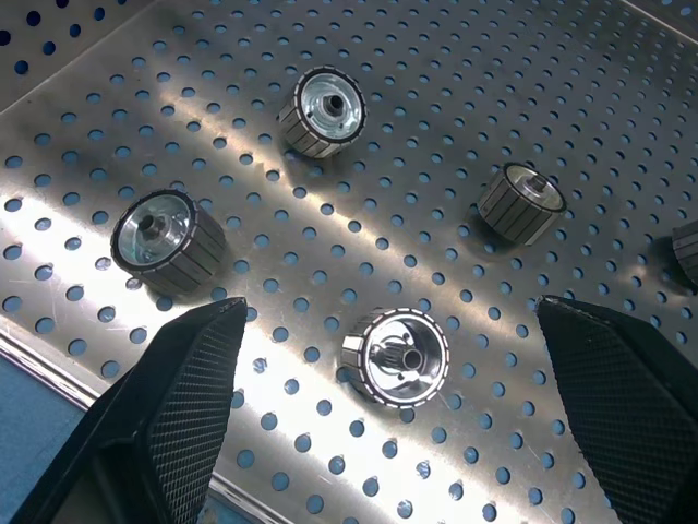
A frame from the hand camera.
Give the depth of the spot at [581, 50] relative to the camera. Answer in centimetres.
31.9 centimeters
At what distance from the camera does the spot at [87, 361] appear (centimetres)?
16.3 centimeters
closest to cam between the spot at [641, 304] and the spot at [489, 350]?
the spot at [489, 350]
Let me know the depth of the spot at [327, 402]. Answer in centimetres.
18.2 centimeters
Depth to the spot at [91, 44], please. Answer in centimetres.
21.8 centimeters
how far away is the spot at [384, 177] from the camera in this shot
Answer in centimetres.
23.3 centimeters
